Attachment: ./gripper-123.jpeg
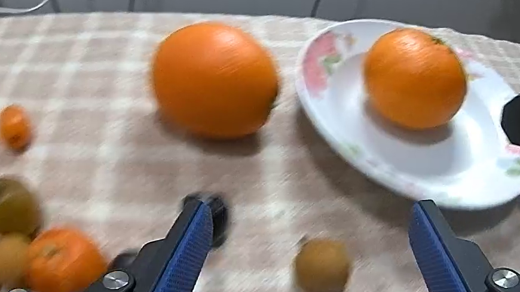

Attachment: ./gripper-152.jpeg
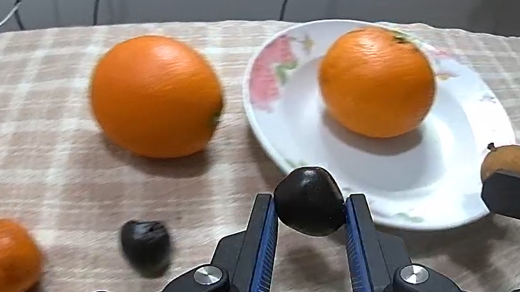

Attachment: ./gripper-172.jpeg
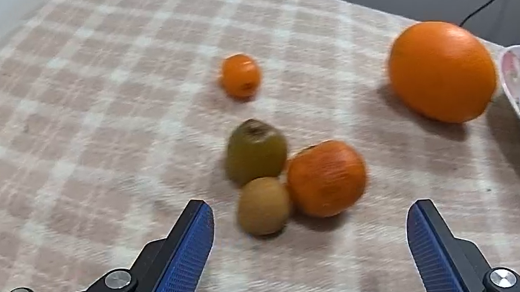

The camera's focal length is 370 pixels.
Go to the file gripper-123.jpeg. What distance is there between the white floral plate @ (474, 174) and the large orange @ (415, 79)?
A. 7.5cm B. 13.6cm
A

